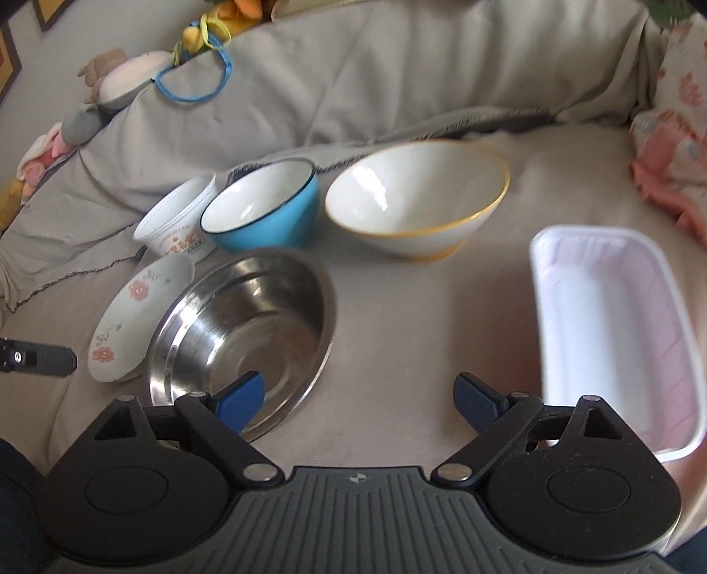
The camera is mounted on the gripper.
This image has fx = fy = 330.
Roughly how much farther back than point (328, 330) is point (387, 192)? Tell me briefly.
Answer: Something like 11.3 cm.
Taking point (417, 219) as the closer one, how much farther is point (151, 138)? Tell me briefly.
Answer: Just about 20.0 cm.
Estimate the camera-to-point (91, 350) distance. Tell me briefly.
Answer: Looks like 30.6 cm.
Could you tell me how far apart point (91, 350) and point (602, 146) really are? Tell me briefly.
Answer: I get 73.7 cm.
